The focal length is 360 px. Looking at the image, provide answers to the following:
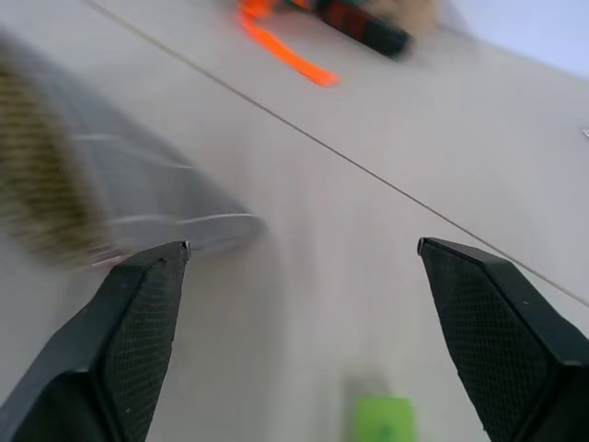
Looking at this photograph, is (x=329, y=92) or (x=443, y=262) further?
(x=329, y=92)

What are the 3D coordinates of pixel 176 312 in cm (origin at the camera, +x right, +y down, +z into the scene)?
(-2.9, 2.3, 9.3)

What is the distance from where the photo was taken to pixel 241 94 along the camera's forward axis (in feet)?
1.28

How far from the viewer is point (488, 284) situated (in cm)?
7.0

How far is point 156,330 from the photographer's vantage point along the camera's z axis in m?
0.08

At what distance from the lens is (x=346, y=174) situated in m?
0.30

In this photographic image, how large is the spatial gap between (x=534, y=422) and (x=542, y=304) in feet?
0.06

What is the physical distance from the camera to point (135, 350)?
0.07m

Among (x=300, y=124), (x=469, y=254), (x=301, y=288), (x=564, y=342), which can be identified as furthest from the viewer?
(x=300, y=124)

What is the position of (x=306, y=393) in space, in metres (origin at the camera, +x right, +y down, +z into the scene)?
(0.008, 0.085, 0.179)

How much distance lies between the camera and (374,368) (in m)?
0.18

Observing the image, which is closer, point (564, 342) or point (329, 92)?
point (564, 342)

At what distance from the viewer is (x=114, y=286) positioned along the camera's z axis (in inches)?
2.69

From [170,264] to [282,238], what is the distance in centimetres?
16.1

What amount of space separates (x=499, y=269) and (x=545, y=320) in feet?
0.05

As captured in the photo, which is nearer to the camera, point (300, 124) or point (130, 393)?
point (130, 393)

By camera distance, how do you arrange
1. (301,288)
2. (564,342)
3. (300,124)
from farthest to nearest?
(300,124)
(301,288)
(564,342)

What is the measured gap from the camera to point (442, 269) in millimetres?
90

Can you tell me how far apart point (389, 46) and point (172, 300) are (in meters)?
0.48

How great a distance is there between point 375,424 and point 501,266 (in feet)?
0.41

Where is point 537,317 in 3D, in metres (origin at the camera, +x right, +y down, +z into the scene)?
(0.042, 0.016, 0.062)

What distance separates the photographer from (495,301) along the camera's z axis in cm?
6.7

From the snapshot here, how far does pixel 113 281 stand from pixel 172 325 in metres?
0.02
